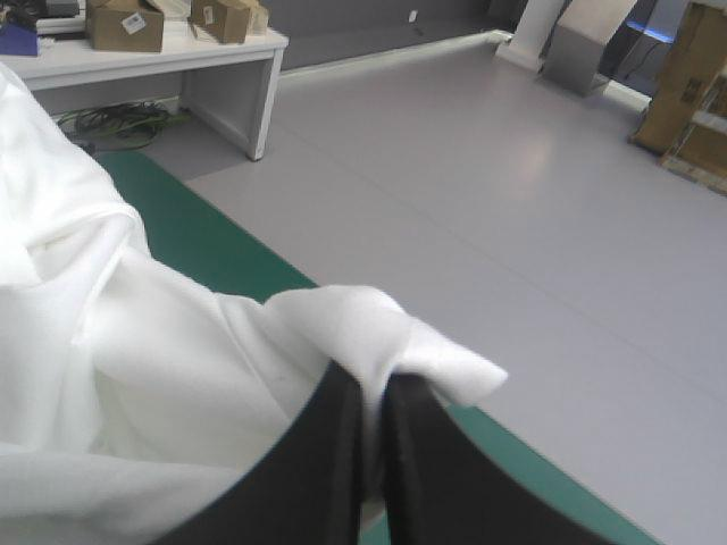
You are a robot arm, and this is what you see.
The estimated depth of point (550, 291) from the camera is 234 cm.
Seen from the camera, point (661, 422) lies at a depth of 189 cm.
Comparing how far point (252, 196) and point (529, 86) are from the camera, the nearer is point (252, 196).
In this image, the depth of point (373, 386) is roughly 10 cm.
Between point (314, 469) and point (523, 167), the more distant from the lens is point (523, 167).
